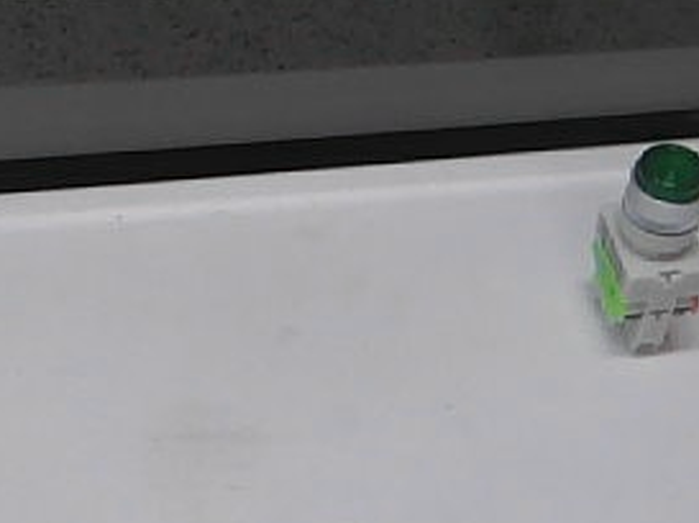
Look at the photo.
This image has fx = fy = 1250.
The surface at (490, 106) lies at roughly 52cm from the camera.
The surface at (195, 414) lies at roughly 44cm from the camera.
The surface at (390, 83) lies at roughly 50cm from the camera.
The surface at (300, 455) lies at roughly 43cm from the camera.
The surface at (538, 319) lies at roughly 47cm from the camera.
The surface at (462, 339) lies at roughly 47cm from the camera.
